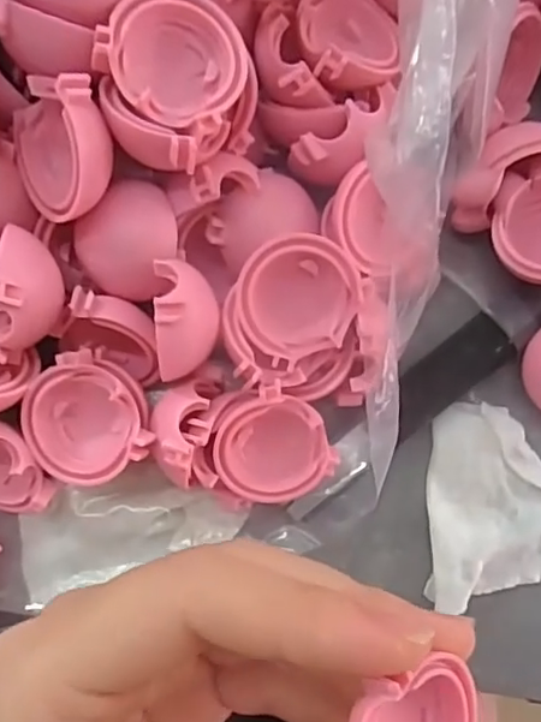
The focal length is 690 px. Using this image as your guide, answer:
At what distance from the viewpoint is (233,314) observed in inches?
6.69

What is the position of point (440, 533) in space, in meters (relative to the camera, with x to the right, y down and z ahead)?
(0.049, 0.050, 0.193)

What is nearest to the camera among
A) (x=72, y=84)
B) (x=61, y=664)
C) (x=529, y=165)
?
(x=61, y=664)

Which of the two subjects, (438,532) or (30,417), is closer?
(30,417)

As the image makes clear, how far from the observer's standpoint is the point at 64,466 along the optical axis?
0.171 metres

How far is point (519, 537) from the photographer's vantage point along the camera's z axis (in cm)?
19.5

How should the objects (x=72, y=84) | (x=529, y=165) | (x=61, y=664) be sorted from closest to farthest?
(x=61, y=664), (x=72, y=84), (x=529, y=165)

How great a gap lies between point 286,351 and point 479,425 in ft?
0.206

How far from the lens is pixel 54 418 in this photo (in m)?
0.173

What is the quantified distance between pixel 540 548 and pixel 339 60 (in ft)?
0.468

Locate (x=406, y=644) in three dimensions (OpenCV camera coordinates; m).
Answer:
(0.022, 0.045, 0.104)

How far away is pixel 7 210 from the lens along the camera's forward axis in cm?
17.3

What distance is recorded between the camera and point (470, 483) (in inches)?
7.62

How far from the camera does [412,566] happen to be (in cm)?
19.5

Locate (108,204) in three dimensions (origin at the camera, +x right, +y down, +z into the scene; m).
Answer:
(-0.038, -0.036, 0.170)

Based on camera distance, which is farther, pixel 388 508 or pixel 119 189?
pixel 388 508

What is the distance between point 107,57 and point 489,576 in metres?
0.166

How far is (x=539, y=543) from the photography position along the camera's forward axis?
7.77 inches

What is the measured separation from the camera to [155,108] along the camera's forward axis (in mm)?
157

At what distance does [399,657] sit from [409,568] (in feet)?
0.311

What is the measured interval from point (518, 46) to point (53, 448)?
0.166 meters

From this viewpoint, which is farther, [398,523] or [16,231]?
[398,523]
